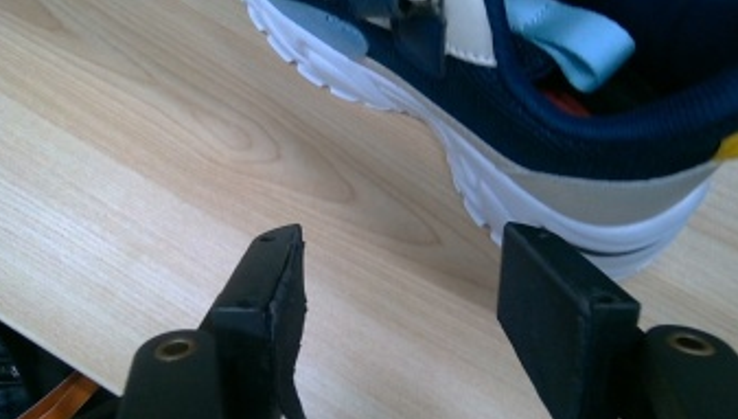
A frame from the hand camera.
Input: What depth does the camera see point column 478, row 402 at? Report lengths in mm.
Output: 186 mm
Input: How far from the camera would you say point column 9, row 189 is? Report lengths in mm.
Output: 205 mm
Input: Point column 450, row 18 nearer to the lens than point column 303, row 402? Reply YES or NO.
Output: YES
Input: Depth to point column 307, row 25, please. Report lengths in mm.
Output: 177 mm
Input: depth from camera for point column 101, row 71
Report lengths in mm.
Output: 212 mm
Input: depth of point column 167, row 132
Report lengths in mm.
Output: 207 mm
